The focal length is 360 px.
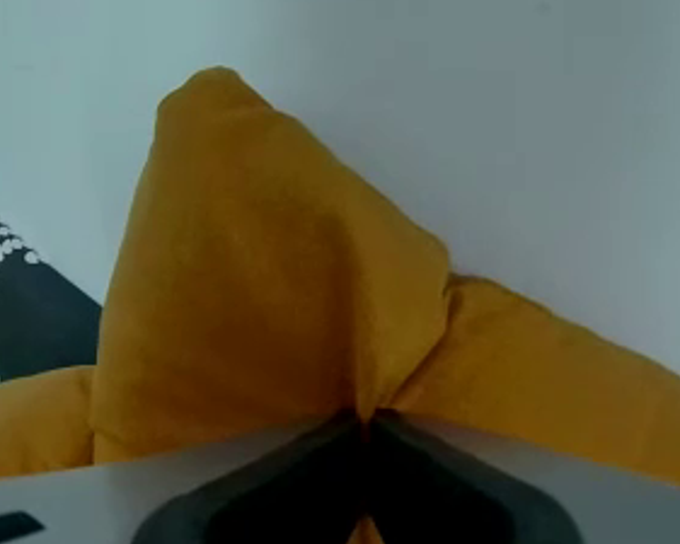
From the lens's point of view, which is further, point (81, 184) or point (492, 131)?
point (81, 184)

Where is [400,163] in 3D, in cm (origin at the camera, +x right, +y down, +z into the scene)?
(3.3, -5.9, 19.0)

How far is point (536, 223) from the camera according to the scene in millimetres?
170

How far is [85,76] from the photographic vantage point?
0.289 meters

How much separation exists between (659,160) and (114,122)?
0.399 m

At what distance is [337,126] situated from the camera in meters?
0.198

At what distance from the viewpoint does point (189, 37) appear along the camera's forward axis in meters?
0.218

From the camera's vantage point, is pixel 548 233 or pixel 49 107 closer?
pixel 548 233

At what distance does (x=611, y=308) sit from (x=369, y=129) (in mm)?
165

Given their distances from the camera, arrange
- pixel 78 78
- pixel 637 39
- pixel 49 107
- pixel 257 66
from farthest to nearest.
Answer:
pixel 49 107
pixel 78 78
pixel 257 66
pixel 637 39

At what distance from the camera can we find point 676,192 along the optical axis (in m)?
0.130

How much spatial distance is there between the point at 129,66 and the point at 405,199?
25.7 centimetres

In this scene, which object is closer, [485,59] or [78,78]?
[485,59]

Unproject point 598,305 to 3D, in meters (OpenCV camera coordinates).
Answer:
(0.138, 0.021, 0.171)

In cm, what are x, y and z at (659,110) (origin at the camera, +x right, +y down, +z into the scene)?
(14.4, -7.0, 12.0)

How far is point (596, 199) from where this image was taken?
0.494ft

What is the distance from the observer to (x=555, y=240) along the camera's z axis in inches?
6.63

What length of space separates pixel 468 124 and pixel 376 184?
0.201 feet

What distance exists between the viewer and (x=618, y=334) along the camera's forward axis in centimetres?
17.1

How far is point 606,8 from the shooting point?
0.369ft

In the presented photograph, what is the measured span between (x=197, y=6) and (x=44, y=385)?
0.310 metres

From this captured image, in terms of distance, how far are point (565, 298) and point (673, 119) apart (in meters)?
0.106

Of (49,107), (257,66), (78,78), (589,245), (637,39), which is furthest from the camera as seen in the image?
(49,107)
